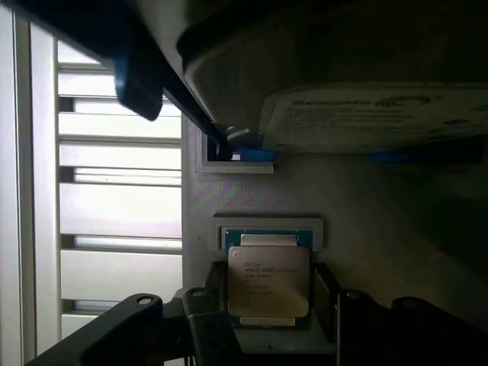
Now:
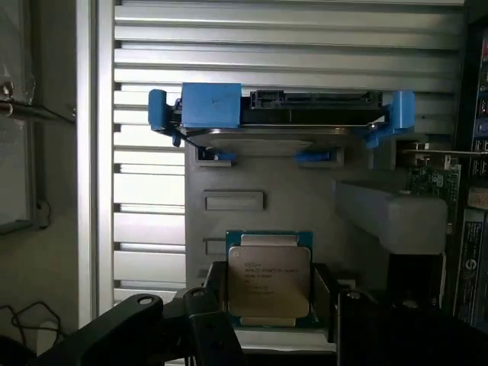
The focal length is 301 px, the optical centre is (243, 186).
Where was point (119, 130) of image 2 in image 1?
[69, 108]
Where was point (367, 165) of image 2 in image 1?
out of view
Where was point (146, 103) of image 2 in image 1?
hidden
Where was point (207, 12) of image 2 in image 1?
out of view
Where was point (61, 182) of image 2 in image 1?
hidden
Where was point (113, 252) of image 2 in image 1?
[62, 314]
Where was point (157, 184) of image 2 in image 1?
[134, 201]
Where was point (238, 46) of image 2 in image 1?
out of view
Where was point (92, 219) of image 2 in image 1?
[26, 261]
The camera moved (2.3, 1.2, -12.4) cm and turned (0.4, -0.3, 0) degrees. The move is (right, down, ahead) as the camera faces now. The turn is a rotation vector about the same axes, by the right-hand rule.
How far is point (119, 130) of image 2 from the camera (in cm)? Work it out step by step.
Match in image 1: (69, 108)
Lens distortion: small
With the camera's turn undone = (69, 108) rotated by (-0.4, 0.3, 0) degrees = (71, 110)
Shift in x = 71 - 119 = -48 px
Pixels from centre = 71 - 243 = -172 px
Depth = (focal length · move right - pixels from centre · move ahead) / shift = (301 · 2.3 - (-172) · (-12.4)) / (-48) = (692.3 - 2132.8) / (-48) = -1440.5 / (-48) = 30.0 cm
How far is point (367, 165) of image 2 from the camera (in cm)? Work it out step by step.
Match in image 1: out of view, so can't triangulate
Depth by eye ≈ 28.1 cm
